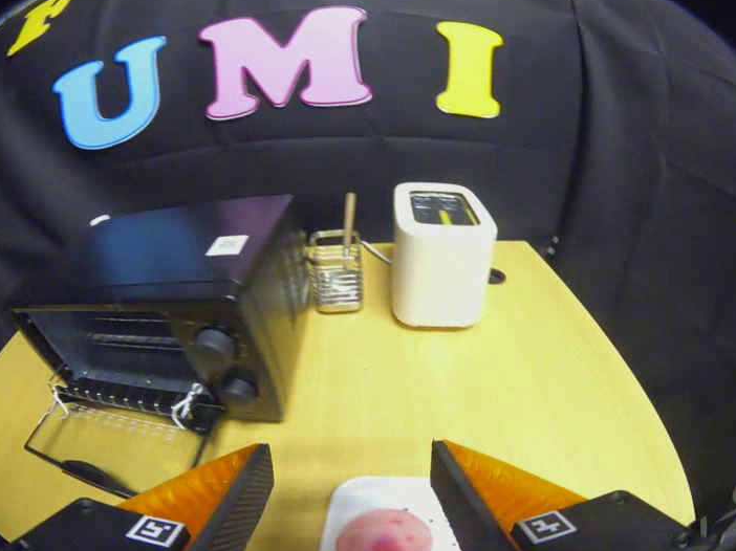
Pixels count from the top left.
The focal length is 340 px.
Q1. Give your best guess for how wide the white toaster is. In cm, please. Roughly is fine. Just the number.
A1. 12

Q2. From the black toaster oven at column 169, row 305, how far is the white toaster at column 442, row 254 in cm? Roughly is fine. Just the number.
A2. 30

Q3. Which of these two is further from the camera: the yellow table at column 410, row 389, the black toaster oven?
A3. yellow table

